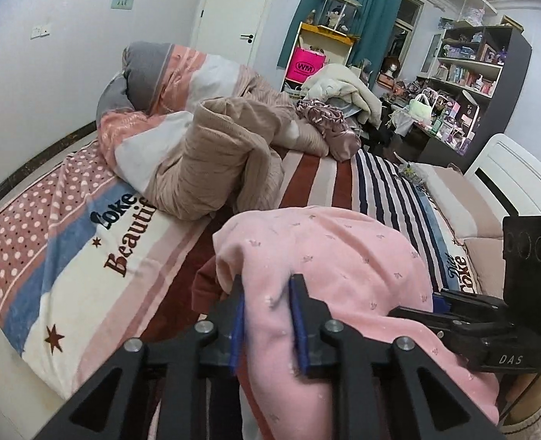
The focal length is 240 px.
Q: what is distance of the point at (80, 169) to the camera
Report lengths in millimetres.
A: 505 mm
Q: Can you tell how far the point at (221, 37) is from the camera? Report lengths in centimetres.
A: 232.2 cm
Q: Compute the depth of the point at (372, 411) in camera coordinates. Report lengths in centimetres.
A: 4.1 cm
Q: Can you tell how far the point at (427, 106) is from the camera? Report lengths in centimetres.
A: 158.0 cm
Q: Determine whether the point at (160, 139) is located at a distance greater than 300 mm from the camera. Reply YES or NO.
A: YES
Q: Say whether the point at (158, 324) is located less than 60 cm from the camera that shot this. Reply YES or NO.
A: YES
